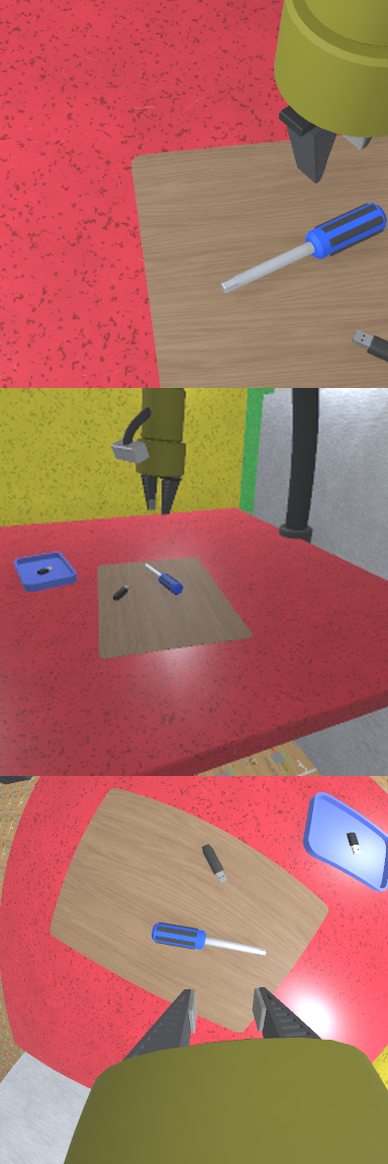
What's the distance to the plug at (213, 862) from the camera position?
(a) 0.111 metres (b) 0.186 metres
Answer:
b
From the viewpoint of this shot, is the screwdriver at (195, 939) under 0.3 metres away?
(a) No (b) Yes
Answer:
b
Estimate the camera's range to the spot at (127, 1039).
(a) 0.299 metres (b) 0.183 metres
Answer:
a
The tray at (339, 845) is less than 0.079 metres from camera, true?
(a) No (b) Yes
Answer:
a
